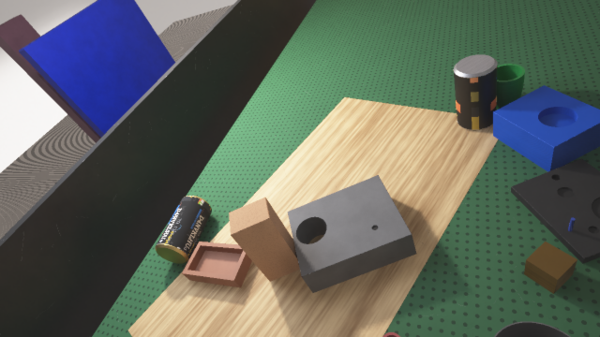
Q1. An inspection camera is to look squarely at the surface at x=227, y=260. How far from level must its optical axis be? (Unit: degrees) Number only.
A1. 90

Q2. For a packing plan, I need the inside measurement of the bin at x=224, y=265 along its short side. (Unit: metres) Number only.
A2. 0.05

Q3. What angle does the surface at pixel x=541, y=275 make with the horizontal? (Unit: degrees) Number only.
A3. 89

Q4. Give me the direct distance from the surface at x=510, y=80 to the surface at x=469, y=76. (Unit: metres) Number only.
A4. 0.10

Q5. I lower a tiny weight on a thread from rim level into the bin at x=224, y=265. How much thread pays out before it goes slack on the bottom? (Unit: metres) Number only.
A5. 0.02

